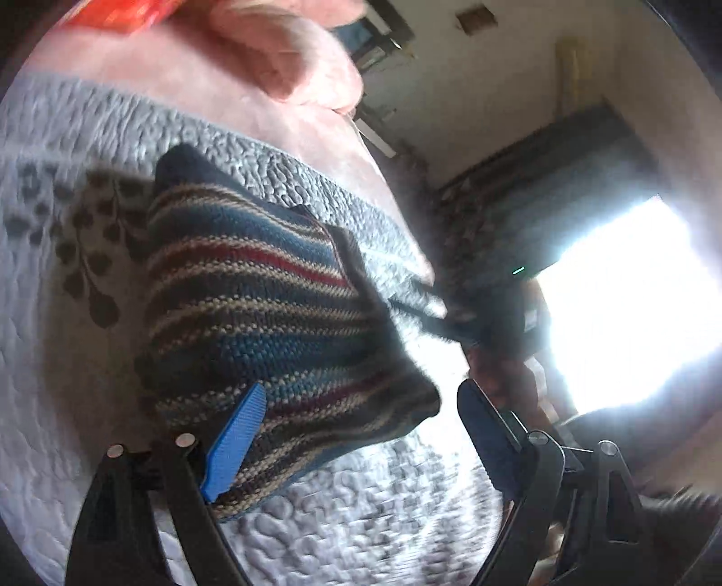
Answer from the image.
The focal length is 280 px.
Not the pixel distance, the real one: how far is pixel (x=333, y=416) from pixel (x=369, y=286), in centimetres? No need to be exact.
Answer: 15
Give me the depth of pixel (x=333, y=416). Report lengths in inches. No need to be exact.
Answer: 7
